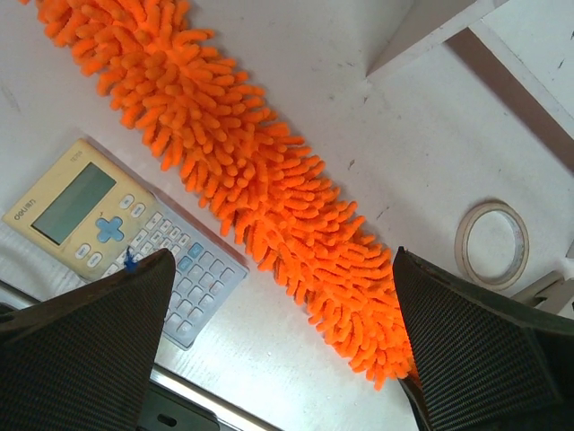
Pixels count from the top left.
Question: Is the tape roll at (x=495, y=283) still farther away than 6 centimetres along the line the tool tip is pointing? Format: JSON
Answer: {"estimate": true}

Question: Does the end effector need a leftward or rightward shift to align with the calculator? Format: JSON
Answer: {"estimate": "left"}

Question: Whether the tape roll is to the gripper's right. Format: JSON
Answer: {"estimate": true}

